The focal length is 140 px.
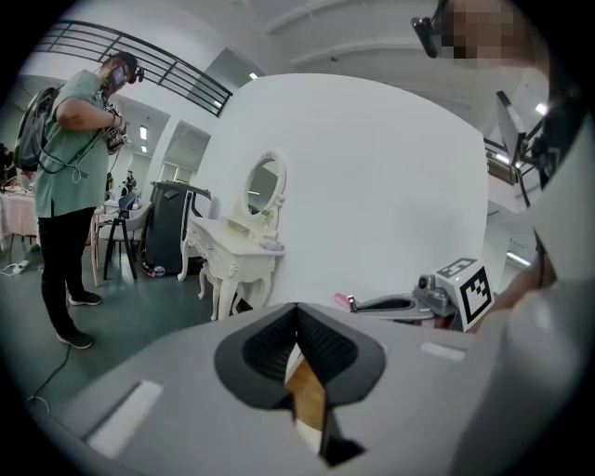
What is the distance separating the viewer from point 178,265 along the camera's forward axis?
4.470 feet

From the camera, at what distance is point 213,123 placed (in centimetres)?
231.3

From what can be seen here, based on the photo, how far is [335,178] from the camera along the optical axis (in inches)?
37.42

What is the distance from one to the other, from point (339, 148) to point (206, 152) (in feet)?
9.120

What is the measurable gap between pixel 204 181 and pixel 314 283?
2.528 meters

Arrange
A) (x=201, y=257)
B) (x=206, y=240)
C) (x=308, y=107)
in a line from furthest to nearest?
1. (x=201, y=257)
2. (x=308, y=107)
3. (x=206, y=240)

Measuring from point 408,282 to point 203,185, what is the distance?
299.7cm

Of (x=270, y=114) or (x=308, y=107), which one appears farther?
(x=270, y=114)

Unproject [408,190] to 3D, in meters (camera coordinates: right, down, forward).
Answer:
(0.682, -0.287, 0.697)

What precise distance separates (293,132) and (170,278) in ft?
6.839

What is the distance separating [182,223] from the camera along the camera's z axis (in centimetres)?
132.1

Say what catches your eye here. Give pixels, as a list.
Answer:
- green shirt (74,177)

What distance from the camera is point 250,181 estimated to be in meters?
1.412

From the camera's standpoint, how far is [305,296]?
0.991m

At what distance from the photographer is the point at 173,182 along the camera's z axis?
1.183m

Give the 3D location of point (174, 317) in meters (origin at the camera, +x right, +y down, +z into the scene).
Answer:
(-1.014, 0.669, 0.856)

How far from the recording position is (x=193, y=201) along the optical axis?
1.366m

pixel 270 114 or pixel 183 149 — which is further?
pixel 183 149
